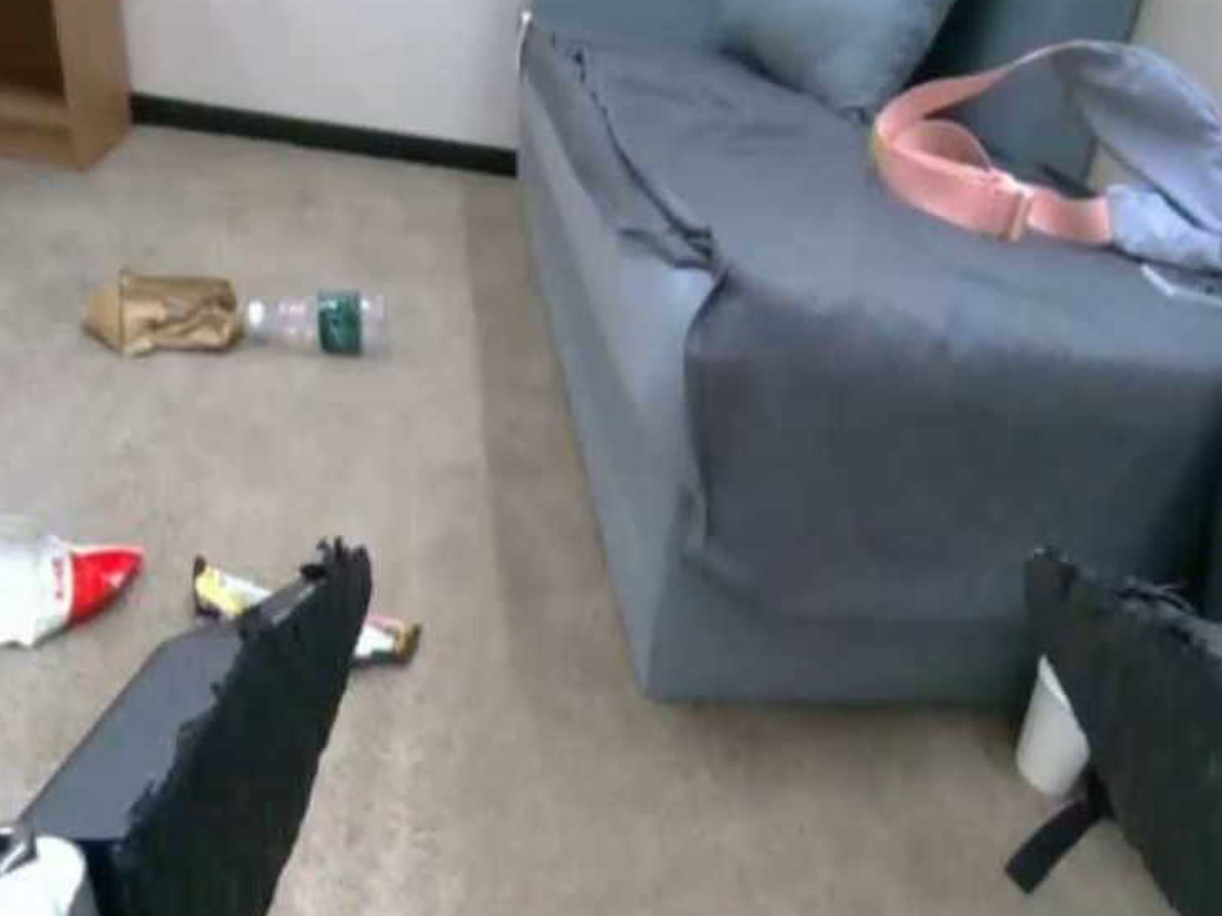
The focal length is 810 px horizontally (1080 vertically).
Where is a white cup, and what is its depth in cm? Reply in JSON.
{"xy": [1053, 747], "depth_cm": 72.3}
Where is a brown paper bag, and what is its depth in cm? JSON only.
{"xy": [138, 315], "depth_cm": 102.6}
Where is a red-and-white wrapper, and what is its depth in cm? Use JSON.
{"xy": [0, 581], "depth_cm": 65.7}
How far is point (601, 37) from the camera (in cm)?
135.8
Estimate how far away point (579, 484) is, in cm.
99.7
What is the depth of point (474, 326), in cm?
127.8
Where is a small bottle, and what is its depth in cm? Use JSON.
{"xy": [344, 323], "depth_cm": 110.5}
